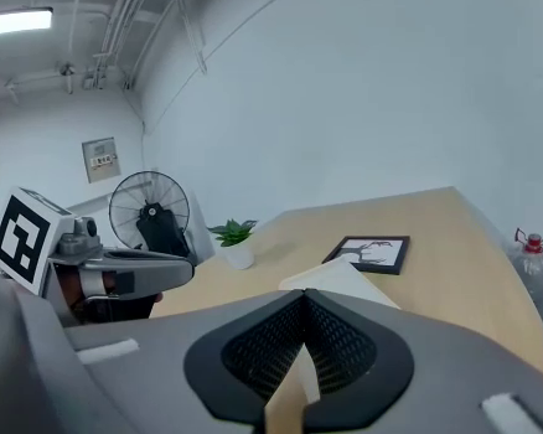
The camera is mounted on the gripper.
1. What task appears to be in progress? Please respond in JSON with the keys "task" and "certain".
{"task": "Apparently handling or arranging items on a table with two gripper devices", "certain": false}
2. Now determine: the point at (x=280, y=365) or the point near (x=341, y=274), which is farther from the camera? Use a full sentence.
When the point at (x=280, y=365) and the point near (x=341, y=274) are compared by camera distance, the farther is the point near (x=341, y=274).
3. please estimate depth for the point at (x=139, y=150)
No need to be exact. Use a full sentence.
The camera sees the point at (x=139, y=150) at a depth of 249 centimetres.
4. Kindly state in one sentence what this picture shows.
The picture shows a gripper's view of a light wooden table holding a potted plant, a framed picture and a flat, pale item, with a second gripper-like device and a fan to the left.
5. How far off is the point at (x=324, y=164) from whoever took this picture? No need to be exact. Use a full sentence.
The z-distance from the camera to the point at (x=324, y=164) is 98 centimetres.
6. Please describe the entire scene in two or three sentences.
The photograph is a wide-angle view over a dark, ridged gripper towards a light wooden table set against a plain pale wall. On the table are a small green plant in a white pot, a dark-framed picture of a tree, and a flat, pale item, while a clear bottle with a red cap is visible at the right edge. To the left are a black fan, another gripper-like device bearing a black-and-white marker, and a panel on the wall, with pipes and a light overhead.
